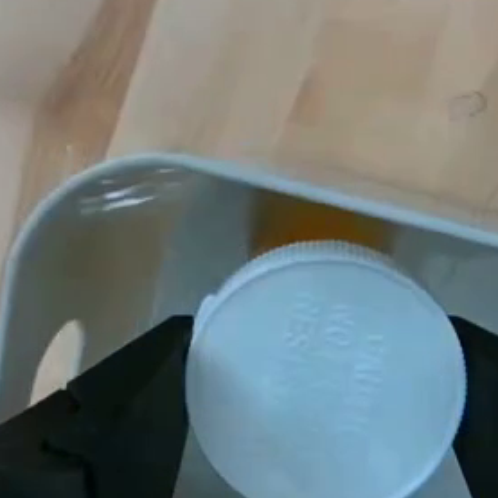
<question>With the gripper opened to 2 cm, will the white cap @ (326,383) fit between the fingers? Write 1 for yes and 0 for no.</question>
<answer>0</answer>
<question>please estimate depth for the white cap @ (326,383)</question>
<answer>8.8 cm.</answer>
